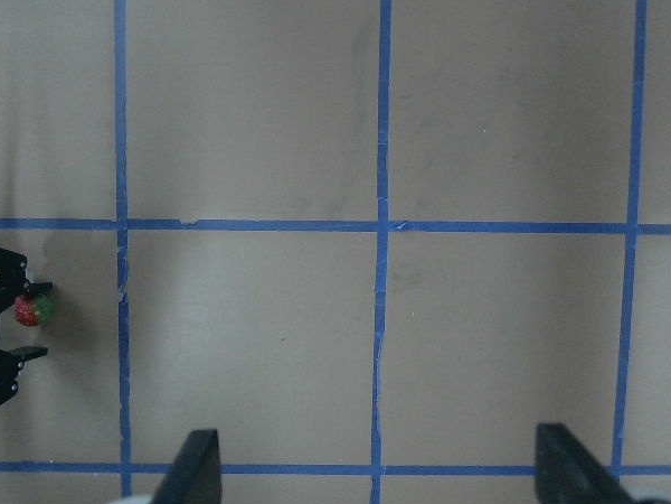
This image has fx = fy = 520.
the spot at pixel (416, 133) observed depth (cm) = 47.7
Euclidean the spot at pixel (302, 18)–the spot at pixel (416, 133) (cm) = 14.6
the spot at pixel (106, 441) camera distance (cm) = 50.1
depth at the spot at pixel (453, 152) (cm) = 47.9
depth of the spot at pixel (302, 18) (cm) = 46.7
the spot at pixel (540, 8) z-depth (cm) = 46.7
